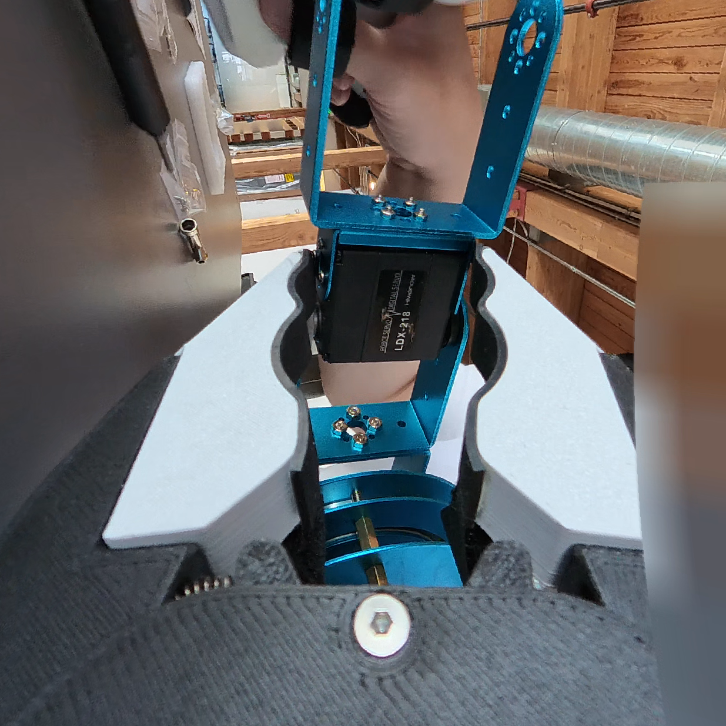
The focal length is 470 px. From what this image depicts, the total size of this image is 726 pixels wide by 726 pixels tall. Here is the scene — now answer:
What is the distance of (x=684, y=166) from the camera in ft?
5.669

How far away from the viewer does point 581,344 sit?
0.091 meters

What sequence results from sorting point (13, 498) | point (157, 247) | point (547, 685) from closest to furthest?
1. point (547, 685)
2. point (13, 498)
3. point (157, 247)

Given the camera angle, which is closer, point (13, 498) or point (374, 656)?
point (374, 656)

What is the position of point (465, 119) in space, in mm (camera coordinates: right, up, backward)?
(49, 115, -204)

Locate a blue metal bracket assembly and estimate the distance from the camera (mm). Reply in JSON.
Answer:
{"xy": [509, 109], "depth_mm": 116}

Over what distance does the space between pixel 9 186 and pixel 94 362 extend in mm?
53

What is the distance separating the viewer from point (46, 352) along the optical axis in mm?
116

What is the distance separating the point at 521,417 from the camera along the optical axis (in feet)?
0.259

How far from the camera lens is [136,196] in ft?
0.681

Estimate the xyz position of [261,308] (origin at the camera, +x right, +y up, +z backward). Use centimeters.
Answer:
(-2.2, 1.3, -10.6)

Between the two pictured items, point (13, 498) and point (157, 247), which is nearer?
point (13, 498)

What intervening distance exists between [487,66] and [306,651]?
4552 mm

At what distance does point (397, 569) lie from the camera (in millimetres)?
198

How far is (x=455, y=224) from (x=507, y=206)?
0.016 meters

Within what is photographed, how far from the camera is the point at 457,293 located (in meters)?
0.143

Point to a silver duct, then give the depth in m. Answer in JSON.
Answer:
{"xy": [687, 146], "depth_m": 1.724}

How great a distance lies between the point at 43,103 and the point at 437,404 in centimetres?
15.6

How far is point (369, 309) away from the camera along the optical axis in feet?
0.461

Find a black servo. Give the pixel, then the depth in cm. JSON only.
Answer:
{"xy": [394, 311], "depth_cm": 14.3}
